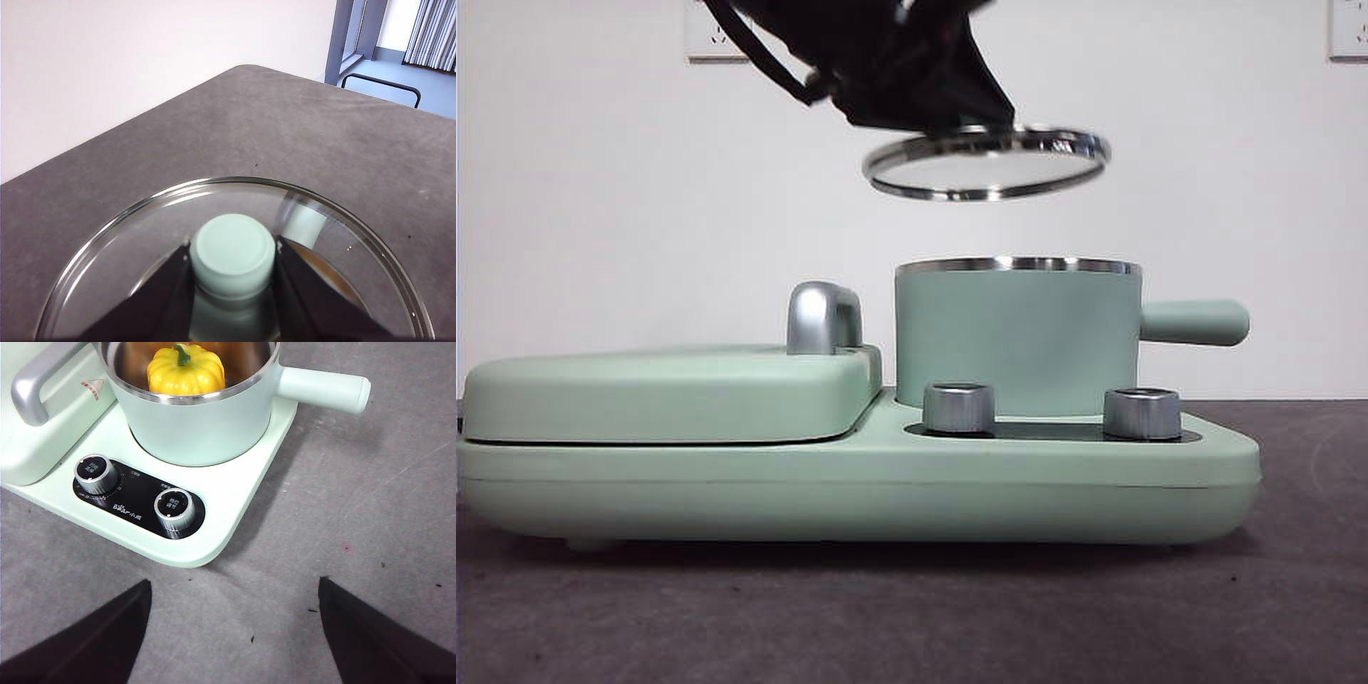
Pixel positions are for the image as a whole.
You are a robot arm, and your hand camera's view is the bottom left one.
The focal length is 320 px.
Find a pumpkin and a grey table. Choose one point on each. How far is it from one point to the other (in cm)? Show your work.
Pumpkin: pixel (187, 370), depth ≈ 31.2 cm
Grey table: pixel (370, 520), depth ≈ 34.8 cm
Gap in the image plane ≈ 24.3 cm
Depth gap = 34.8 - 31.2 = 3.6 cm
Distance = √(gap in the image plane² + depth gap²) = √(24.3² + 3.6²) = 24.6 cm
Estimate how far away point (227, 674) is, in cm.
27.9
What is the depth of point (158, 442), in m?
0.299
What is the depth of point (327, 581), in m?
0.117
